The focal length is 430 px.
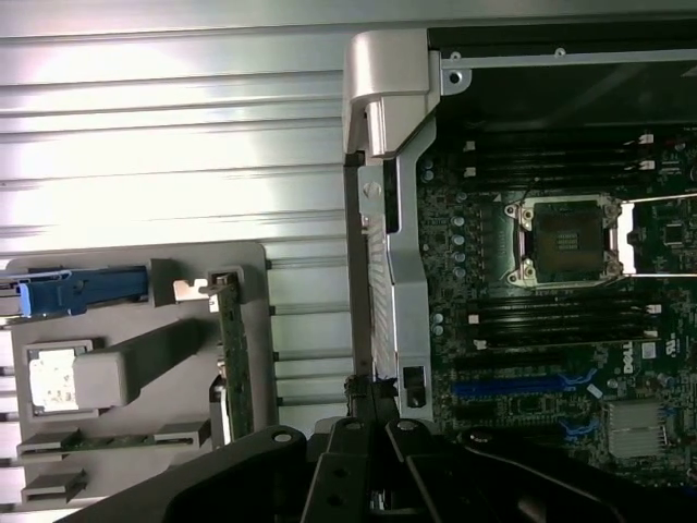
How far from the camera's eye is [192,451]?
0.365 metres

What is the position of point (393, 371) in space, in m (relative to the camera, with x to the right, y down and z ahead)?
(0.023, 0.052, 0.216)

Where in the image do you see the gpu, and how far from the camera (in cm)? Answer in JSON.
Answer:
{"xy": [235, 366], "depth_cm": 30.7}

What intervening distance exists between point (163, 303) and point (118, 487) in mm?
173

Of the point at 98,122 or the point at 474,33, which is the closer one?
the point at 474,33

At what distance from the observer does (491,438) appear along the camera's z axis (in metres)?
0.104

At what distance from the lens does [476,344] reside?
1.111ft

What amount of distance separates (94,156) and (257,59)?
6.39 inches

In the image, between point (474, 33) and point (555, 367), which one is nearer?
point (474, 33)

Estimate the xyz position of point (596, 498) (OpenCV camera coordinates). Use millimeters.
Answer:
(45, 42, 77)

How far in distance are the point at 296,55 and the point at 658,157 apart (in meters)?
0.314

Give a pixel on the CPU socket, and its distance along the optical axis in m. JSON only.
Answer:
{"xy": [571, 241], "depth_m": 0.350}

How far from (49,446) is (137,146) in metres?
0.255

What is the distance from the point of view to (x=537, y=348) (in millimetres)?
352

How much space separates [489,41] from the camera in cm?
19.8

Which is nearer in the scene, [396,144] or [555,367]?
[396,144]

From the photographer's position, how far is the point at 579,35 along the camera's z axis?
0.656 ft

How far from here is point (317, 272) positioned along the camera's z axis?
368mm

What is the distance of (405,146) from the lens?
21.4cm
